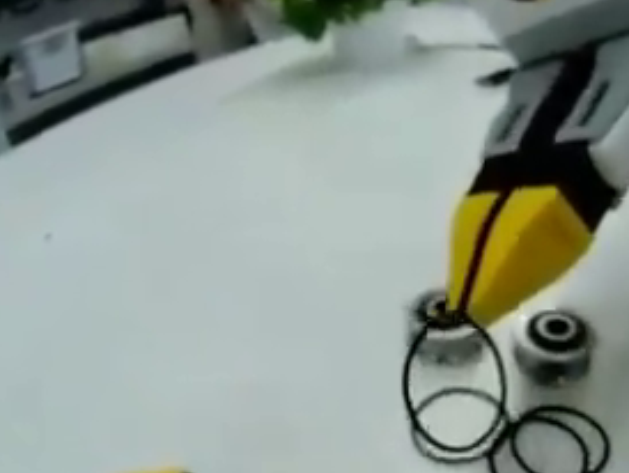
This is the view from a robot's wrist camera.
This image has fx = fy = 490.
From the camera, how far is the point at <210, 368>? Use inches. 10.3
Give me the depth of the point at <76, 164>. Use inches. 26.1
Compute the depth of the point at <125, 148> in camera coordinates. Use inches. 26.4
